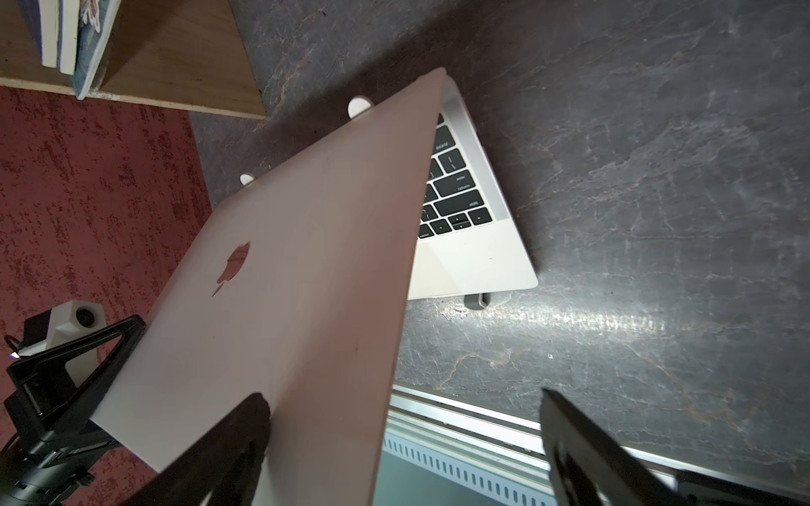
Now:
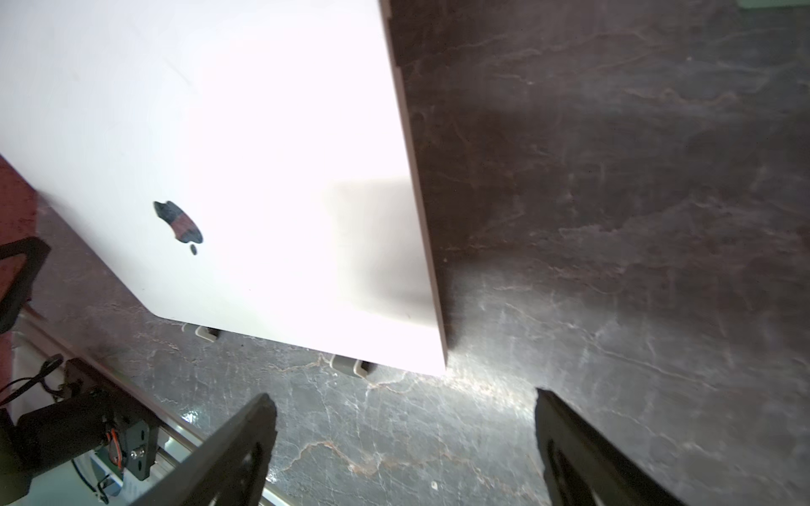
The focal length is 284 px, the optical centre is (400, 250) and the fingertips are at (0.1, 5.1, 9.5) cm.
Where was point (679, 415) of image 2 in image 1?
[698, 260]
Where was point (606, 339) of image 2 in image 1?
[638, 230]
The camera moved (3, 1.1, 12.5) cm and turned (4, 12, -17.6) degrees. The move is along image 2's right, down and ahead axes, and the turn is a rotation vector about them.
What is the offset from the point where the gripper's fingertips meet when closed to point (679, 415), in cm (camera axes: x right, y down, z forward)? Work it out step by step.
Same point in image 1: (698, 260)
Lens distortion: small
Without the rotation = (698, 260) rotated by (-4, -12, 17.6) degrees = (582, 345)
Disparity in x = 582 - 679 = -97 px
Pixels from centre = 582 - 400 = 182 px
Depth = (focal length · move right - pixels from centre · move ahead) / disparity = (284 · 3 - 182 · 12.5) / (-97) = (852 - 2275) / (-97) = -1423 / (-97) = 14.7 cm
Right of the camera ≈ 14.5 cm
Down from the camera ≈ 8.0 cm
From the fingertips = (right, down, depth) - fingertips = (14.5, 8.0, 14.7) - (0.1, 5.1, 9.5) = (14.4, 2.9, 5.2) cm
Between the fingers? no
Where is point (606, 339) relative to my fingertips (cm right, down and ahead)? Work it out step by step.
Same point in image 1: (638, 230)
Lens distortion: small
Without the rotation = (638, 230) rotated by (-4, -12, 17.6) degrees = (545, 306)
Disparity in x = 545 - 606 = -61 px
Pixels from centre = 545 - 400 = 145 px
Depth = (focal length · move right - pixels from centre · move ahead) / disparity = (284 · 3 - 145 · 12.5) / (-61) = (852 - 1812.5) / (-61) = -960.5 / (-61) = 15.7 cm
Right of the camera ≈ 11.4 cm
Down from the camera ≈ 4.6 cm
From the fingertips = (right, down, depth) - fingertips = (11.4, 4.6, 15.7) - (0.1, 5.1, 9.5) = (11.3, -0.5, 6.2) cm
Between the fingers? no
